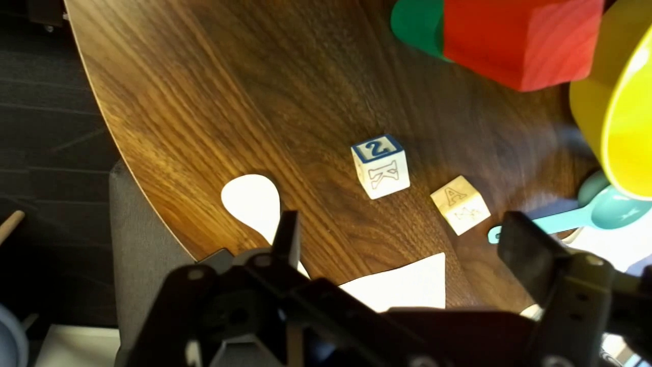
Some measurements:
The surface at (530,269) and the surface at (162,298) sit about 12.3 centimetres from each other.
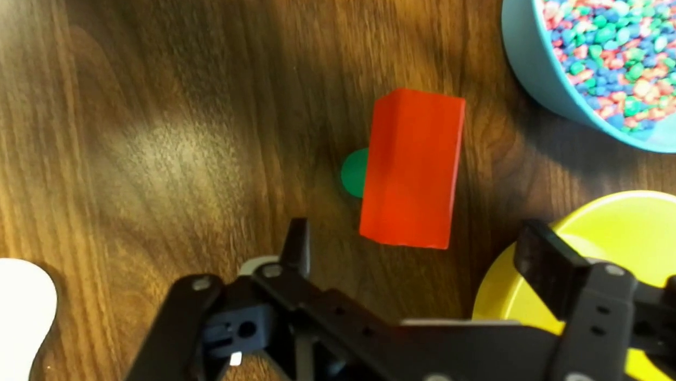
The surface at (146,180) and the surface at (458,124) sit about 16.1 centimetres from each other.
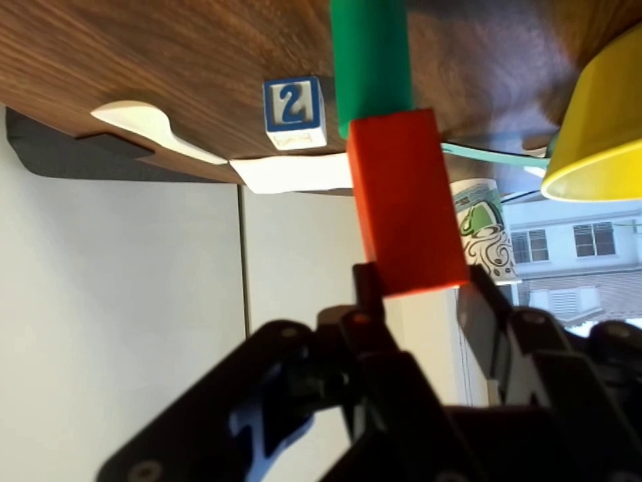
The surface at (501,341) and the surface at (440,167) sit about 6.0 centimetres from each other.
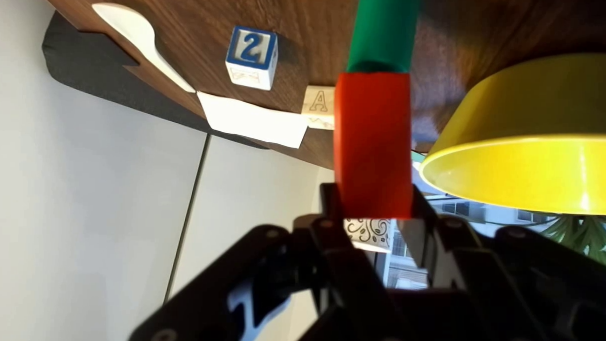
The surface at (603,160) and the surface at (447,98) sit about 13.0 centimetres from each other.
